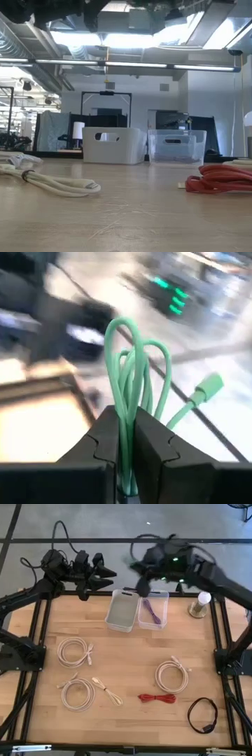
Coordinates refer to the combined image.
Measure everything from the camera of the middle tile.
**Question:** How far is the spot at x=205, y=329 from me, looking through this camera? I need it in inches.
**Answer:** The camera is 135 inches from the spot at x=205, y=329.

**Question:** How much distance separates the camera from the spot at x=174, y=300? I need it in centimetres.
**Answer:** Estimated at 337 centimetres.

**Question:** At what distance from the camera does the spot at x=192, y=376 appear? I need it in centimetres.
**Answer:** I'd say 243 centimetres.

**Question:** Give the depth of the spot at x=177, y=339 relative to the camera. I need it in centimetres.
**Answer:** The camera is 301 centimetres from the spot at x=177, y=339.

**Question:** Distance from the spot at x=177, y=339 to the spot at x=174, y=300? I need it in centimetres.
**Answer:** Just about 73 centimetres.

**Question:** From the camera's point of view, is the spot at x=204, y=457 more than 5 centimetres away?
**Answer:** Yes

